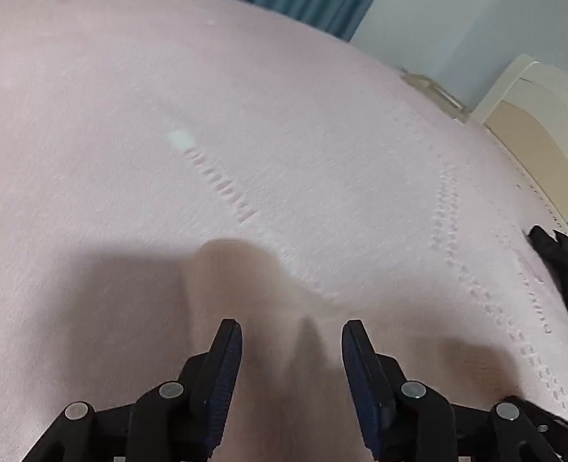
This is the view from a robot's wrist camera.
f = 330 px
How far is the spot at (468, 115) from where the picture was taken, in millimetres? Around 1438 mm
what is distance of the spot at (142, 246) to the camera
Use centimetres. Around 20.1 cm
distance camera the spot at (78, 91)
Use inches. Around 11.0 in
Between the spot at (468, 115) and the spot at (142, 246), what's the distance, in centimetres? Around 175.8 cm
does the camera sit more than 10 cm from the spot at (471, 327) Yes
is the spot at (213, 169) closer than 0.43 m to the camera Yes
